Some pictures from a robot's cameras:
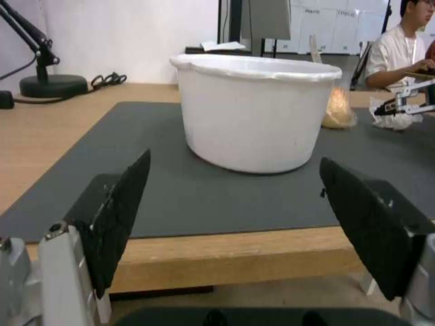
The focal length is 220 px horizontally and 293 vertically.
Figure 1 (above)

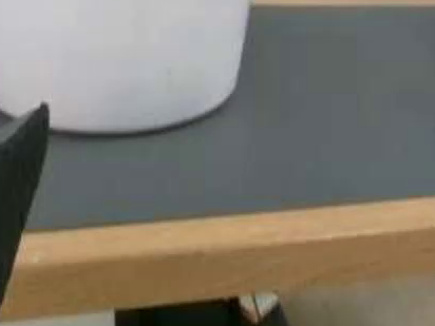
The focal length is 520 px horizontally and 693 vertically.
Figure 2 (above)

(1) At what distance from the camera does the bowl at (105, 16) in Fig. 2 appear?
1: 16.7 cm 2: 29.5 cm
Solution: 2
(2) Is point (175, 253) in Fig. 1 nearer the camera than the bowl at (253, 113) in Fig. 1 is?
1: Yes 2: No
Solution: 1
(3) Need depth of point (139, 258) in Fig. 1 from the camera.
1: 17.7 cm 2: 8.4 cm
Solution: 1
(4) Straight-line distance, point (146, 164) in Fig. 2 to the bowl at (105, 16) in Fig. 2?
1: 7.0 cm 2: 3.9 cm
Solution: 1
